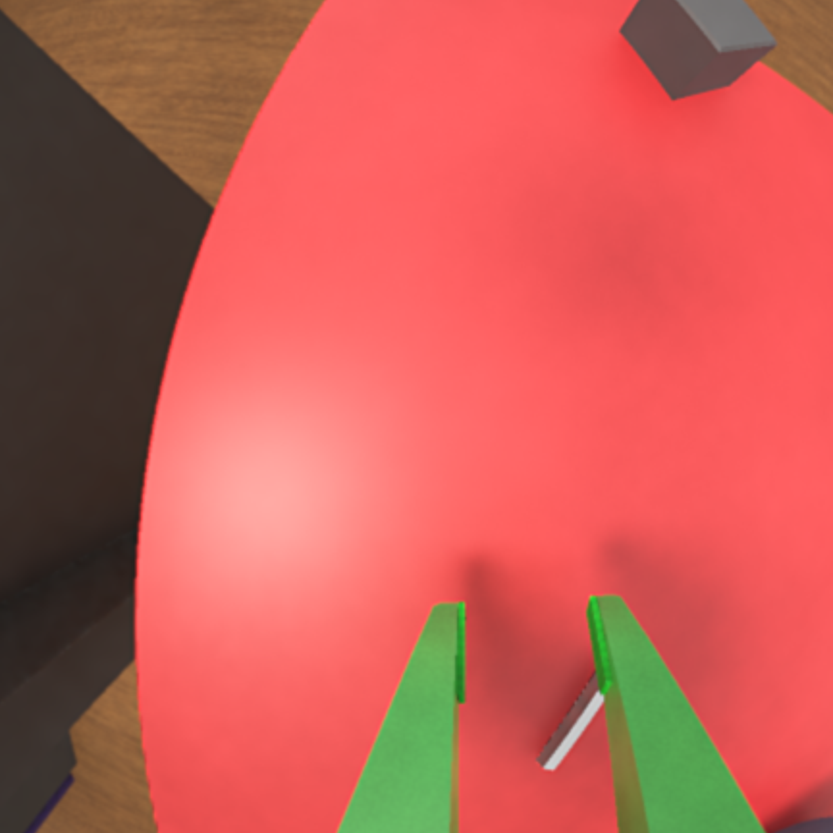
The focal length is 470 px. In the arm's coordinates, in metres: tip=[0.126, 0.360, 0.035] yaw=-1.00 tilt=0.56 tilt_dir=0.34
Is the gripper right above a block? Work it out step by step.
Block: at (695, 33)
Where the gripper would land: (509, 573)
Gap right in the picture ≈ 0.064 m
Gap up in the picture ≈ 0.173 m
Picture right, in the arm's axes = (cos(yaw), sin(yaw)) = (cos(-1.00), sin(-1.00)) = (0.540, -0.841)
Picture up, in the arm's axes = (-sin(yaw), cos(yaw)) = (0.841, 0.540)
Move = gap right × picture right + gap up × picture up = 0.064 × (0.540, -0.841) + 0.173 × (0.841, 0.540) = (0.180, 0.040) m
New position = tip + move = (0.126, 0.360) + (0.180, 0.040) = (0.306, 0.400) m
Length of the move = √(0.180² + 0.040²) = 0.184 m
Lined up (within 0.02 m)? 0.184 ≥ 0.02, so no
